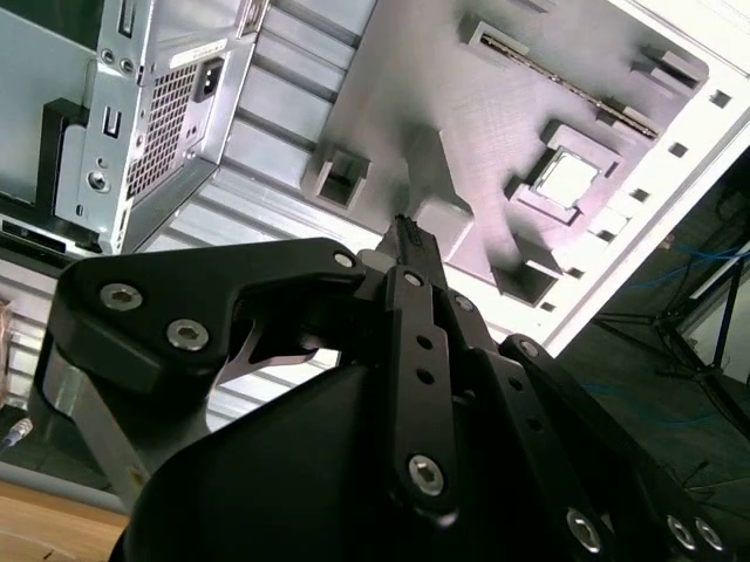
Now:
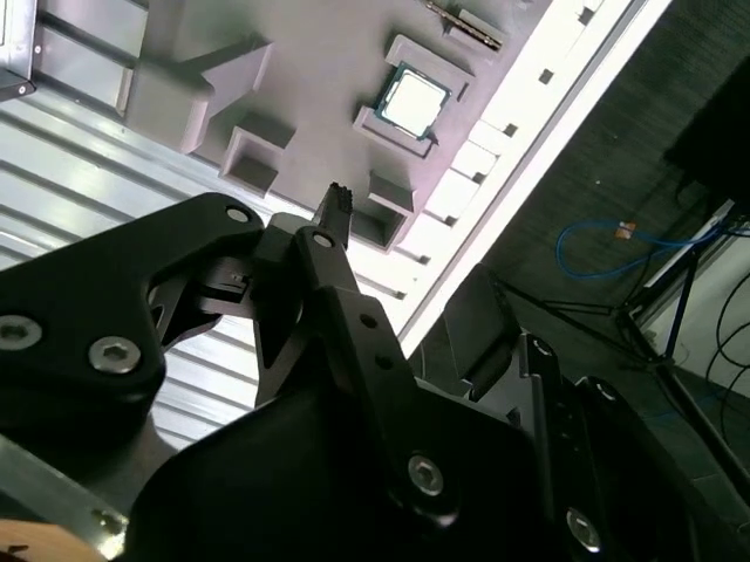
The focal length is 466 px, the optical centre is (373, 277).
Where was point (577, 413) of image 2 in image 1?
on the gripper
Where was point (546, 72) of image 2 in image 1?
[679, 146]
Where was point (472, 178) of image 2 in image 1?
[601, 236]
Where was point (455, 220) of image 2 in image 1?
[582, 273]
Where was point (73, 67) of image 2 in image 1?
[254, 152]
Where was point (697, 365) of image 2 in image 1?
[738, 371]
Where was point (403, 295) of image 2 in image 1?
hidden
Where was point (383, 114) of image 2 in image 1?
[538, 189]
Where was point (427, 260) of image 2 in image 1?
[551, 307]
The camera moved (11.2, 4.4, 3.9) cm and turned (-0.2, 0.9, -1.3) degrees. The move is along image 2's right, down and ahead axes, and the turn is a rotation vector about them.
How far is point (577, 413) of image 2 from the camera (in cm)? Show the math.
Match in image 1: it moves with the camera, so can't triangulate
Depth by eye: about 9.7 cm
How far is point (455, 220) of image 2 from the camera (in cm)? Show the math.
Match in image 1: (582, 273)
Lens distortion: small
Corrected for the turn = (582, 273) rotated by (0.2, -0.9, 1.3) degrees = (573, 276)
Shift in x = 573 - 455 = 118 px
Pixels from centre = 573 - 373 = 200 px
Depth = (focal length * move right - pixels from centre * move ahead) / shift = (466 * 11.2 - 200 * 3.9) / 118 = (5219.2 - 780) / 118 = 4439.2 / 118 = 37.6 cm
